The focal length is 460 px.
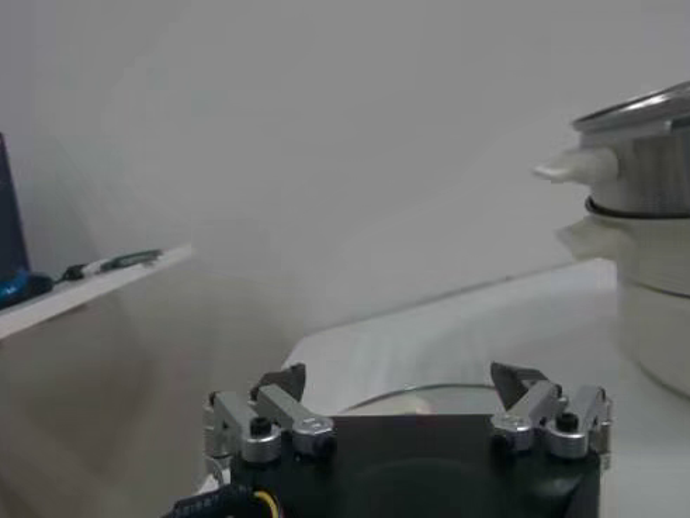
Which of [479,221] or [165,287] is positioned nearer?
[479,221]

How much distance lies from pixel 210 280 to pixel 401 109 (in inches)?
16.98

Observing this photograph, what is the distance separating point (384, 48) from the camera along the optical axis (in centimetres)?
67.6

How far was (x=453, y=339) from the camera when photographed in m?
0.572

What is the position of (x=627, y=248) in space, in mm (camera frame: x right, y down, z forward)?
(206, -8, 323)

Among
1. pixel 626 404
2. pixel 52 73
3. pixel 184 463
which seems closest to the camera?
pixel 626 404

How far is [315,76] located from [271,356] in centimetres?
47.3

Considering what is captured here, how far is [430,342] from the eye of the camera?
58.4 centimetres

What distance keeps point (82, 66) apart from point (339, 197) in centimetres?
46.9

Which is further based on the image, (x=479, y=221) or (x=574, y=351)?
(x=479, y=221)

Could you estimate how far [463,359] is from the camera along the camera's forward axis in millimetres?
512

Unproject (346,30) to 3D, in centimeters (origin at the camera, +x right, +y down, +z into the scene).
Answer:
(0.3, -33.5, 68.1)

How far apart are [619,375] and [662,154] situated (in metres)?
0.205

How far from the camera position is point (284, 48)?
2.311ft

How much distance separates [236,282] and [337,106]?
33.9 cm

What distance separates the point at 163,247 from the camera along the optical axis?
819mm

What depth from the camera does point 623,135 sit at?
30.0cm

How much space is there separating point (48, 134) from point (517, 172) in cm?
77.8

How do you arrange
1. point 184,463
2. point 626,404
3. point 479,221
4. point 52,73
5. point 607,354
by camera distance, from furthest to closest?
point 184,463 > point 52,73 > point 479,221 > point 607,354 > point 626,404

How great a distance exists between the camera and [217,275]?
813mm

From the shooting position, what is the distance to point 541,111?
0.654m

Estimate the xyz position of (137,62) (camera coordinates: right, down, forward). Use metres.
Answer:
(-0.329, -0.311, 0.754)
